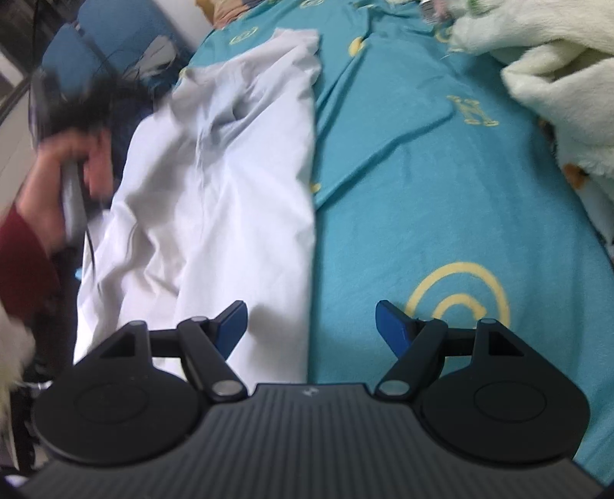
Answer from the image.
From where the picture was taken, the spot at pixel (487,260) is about 0.166 m away.
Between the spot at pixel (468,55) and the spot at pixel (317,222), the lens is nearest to the spot at pixel (317,222).
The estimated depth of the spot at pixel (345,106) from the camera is 0.271 m.
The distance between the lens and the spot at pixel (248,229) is 0.215 m.
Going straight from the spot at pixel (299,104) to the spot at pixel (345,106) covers 0.047 m.
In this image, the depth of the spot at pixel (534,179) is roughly 0.186 m.
